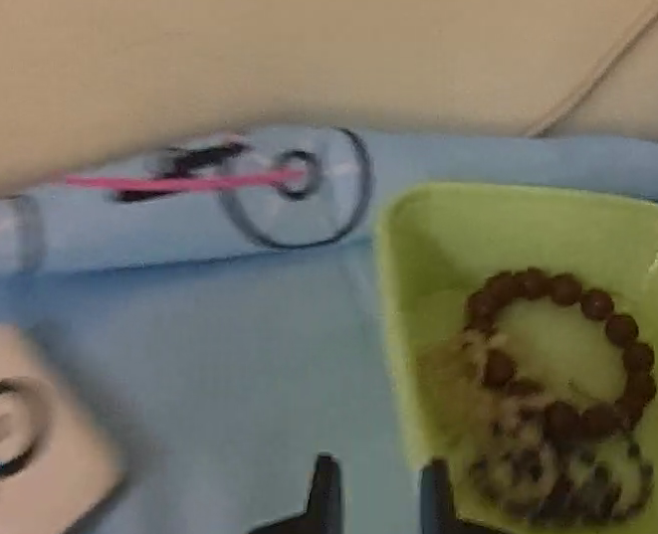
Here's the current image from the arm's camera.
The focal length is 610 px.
Guess how far the blue sheet at (220, 345) is from the lens. Give it in cm. Round it. Number only. 25
Find the distance between the spot at (291, 215) and the camera. Give it in cm. Round it. Number only. 27
Report the point-to-point distance between the spot at (276, 212) and the spot at (136, 102). Give it in cm. Round it. Number only. 8
